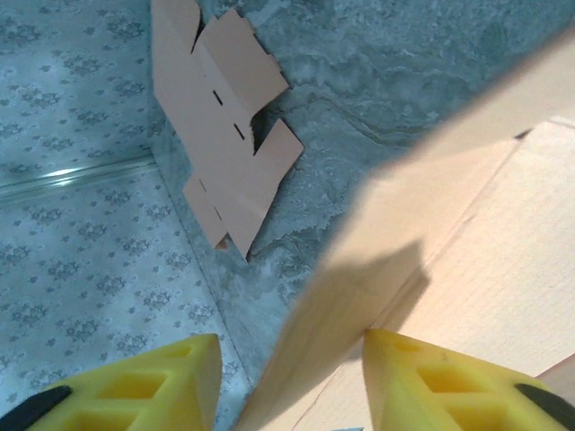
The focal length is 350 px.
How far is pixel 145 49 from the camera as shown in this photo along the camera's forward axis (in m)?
0.54

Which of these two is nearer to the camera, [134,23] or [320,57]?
[320,57]

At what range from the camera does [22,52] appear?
0.46 m

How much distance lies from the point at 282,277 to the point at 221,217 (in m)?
0.11

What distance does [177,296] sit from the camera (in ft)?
2.23

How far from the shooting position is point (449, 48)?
156mm

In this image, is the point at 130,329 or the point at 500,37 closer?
the point at 500,37

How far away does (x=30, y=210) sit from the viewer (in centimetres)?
66.0

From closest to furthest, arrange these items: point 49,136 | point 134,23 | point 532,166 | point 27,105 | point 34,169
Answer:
1. point 532,166
2. point 134,23
3. point 27,105
4. point 49,136
5. point 34,169

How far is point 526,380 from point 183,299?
67.9 cm

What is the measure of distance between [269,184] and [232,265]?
9.38 inches

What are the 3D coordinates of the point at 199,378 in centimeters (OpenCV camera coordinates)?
(-1.8, 3.3, 7.1)

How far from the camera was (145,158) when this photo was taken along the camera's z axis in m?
0.76

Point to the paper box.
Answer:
(358,286)

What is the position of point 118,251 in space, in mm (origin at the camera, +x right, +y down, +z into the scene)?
(-333, 70, 681)

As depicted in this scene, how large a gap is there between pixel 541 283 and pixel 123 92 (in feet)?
2.11

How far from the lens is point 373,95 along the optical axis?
20.1 cm

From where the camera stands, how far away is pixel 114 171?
0.74m
